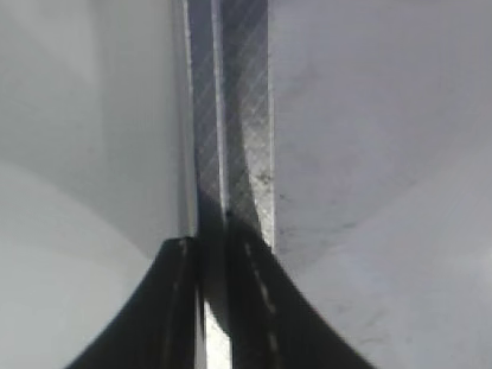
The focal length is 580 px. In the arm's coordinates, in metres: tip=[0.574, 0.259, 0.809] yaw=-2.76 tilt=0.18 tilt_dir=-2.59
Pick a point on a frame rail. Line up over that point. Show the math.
Frame rail: pixel (228, 39)
Going straight down, the gripper lands at: (215, 280)
Gap right in the picture: about 0.003 m
Gap up in the picture: about 0.050 m
Picture right, in the arm's axes = (cos(yaw), sin(yaw)) = (cos(-2.76), sin(-2.76)) = (-0.928, -0.372)
Picture up, in the arm's axes = (-sin(yaw), cos(yaw)) = (0.372, -0.928)
Move = gap right * picture right + gap up * picture up = 0.003 * (-0.928, -0.372) + 0.050 * (0.372, -0.928) = (0.016, -0.048) m
New position = tip + move = (0.574, 0.259) + (0.016, -0.048) = (0.590, 0.211) m
Distance to move = sqrt(0.016^2 + (-0.048)^2) = 0.051 m
Lined up before moving (within 0.02 m)? 0.051 >= 0.02, so no
